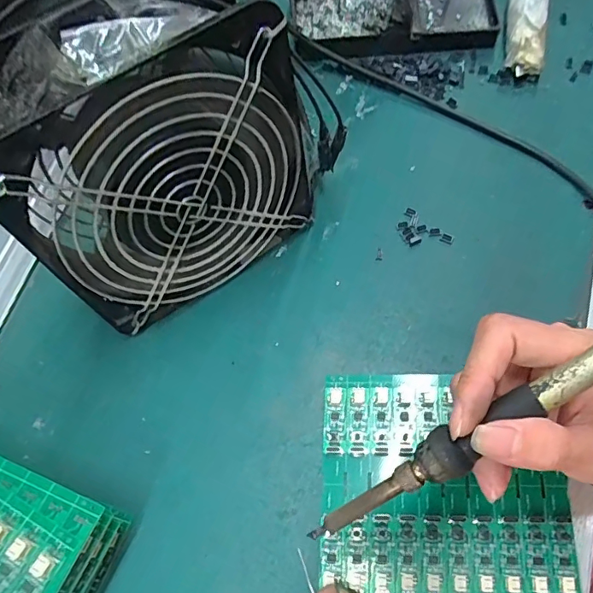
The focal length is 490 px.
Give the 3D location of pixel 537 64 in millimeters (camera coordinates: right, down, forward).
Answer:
(185, -170, 392)

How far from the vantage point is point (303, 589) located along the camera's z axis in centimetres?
24.4

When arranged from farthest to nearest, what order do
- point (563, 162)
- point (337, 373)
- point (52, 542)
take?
point (563, 162) > point (337, 373) > point (52, 542)

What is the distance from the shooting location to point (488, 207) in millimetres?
356

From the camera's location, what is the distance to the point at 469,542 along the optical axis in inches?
9.52

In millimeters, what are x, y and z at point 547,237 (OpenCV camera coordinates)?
(175, -39, 337)

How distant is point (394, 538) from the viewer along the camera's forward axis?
249mm

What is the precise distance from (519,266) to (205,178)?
0.207m

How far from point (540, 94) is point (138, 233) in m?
0.318

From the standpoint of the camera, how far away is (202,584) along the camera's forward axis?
0.254 m

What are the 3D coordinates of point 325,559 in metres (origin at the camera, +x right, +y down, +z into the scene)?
(0.016, 0.145, 0.249)

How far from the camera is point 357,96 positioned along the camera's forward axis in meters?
0.410

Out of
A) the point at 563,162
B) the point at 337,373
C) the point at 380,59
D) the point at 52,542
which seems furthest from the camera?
the point at 380,59

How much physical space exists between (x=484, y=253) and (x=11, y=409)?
1.057ft

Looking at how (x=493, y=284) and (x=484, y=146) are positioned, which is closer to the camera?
(x=493, y=284)

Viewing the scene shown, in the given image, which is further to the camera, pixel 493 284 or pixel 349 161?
pixel 349 161

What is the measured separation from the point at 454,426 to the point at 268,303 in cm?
17.4

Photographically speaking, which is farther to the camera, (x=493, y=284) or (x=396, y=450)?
(x=493, y=284)

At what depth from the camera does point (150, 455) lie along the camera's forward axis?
0.292 meters

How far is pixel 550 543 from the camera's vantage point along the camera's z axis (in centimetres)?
23.4

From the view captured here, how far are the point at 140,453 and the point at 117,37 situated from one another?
0.206 meters

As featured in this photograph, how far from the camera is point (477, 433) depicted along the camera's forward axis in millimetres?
178

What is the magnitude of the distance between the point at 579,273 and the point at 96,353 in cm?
32.0
